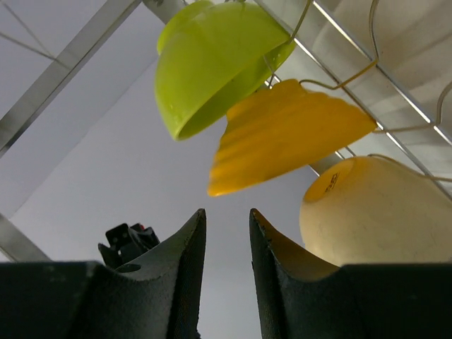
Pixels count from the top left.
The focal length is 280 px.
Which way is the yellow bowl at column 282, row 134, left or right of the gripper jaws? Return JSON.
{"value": "right"}

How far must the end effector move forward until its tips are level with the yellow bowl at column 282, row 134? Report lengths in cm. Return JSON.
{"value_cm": 4.4}

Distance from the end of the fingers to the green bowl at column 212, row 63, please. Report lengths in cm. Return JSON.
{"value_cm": 8.2}

